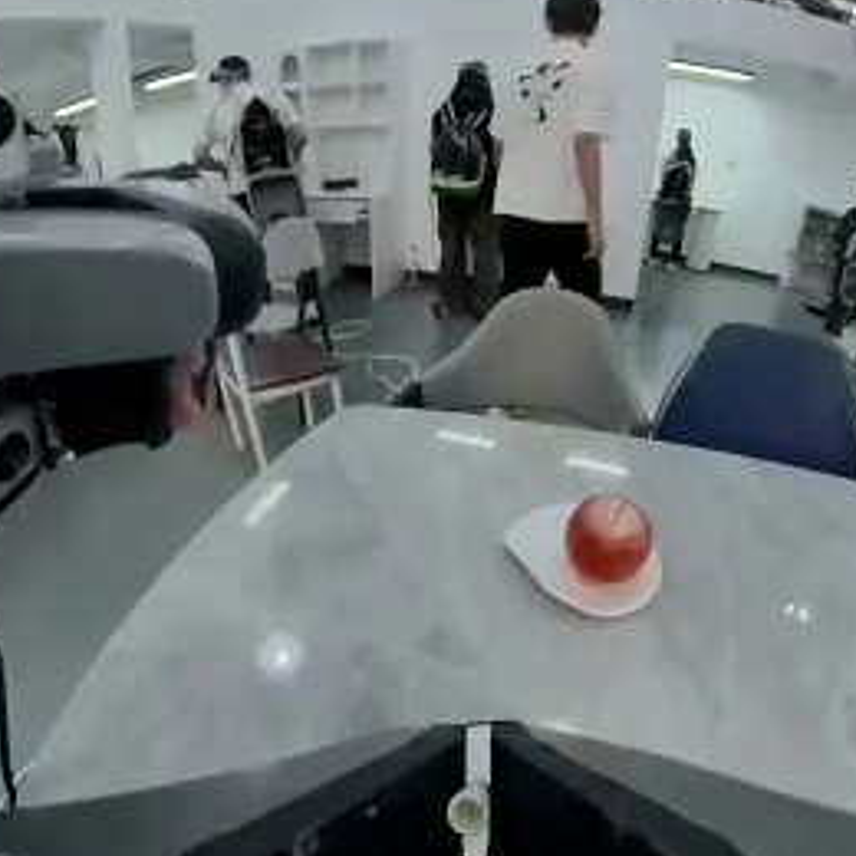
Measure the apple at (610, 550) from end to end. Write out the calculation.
True size ≈ 8.0 cm
Edge pixels: (610, 495), (610, 584)
Apparent size = 584 - 495 = 89 px
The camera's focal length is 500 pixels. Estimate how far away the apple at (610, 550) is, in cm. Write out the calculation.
Distance from the camera = focal length × true size / apparent size = 500 × 8.0 / 89 = 44.9 cm
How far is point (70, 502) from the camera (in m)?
1.691
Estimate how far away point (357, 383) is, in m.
2.433
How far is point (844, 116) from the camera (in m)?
3.643
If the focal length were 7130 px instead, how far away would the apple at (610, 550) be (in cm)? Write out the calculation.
Distance from the camera = focal length × true size / apparent size = 7130 × 8.0 / 89 = 640.9 cm
